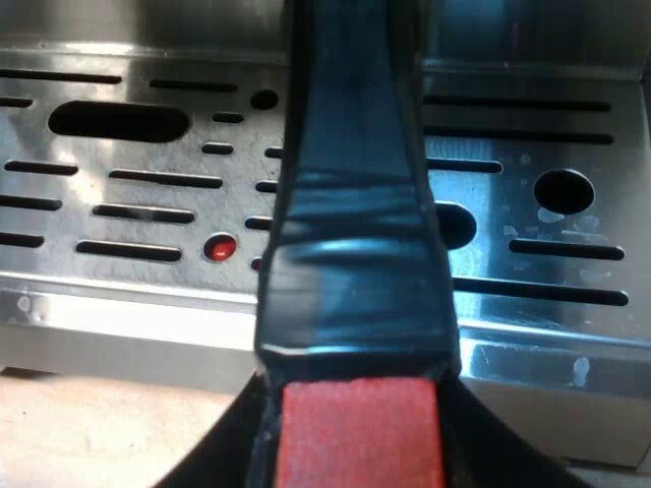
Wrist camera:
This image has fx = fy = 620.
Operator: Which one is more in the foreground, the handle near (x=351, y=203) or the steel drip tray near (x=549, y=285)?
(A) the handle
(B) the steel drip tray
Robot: (A)
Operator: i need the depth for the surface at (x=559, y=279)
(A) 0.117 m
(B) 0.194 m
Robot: (B)
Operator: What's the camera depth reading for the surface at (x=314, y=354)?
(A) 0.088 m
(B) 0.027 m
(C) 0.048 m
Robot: (A)
